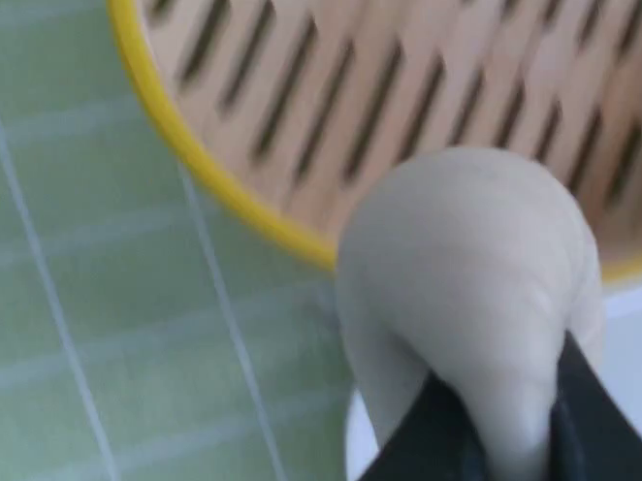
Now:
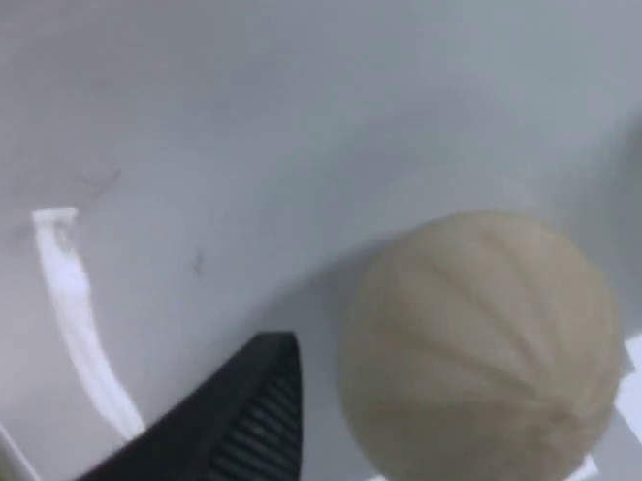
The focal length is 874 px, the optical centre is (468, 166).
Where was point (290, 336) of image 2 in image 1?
on the gripper
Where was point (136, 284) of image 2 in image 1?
out of view
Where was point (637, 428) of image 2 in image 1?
out of view
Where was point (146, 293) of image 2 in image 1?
out of view
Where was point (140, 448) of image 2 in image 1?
on the gripper
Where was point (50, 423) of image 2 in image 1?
out of view
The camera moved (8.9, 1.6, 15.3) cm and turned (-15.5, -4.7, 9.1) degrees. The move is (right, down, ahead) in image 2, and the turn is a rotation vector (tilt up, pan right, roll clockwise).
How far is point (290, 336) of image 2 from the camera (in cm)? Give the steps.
Match in image 1: it moves with the camera, so can't triangulate
Estimated depth ≈ 11.0 cm
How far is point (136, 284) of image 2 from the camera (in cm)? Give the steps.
Match in image 1: out of view, so can't triangulate
Estimated depth ≈ 15.9 cm
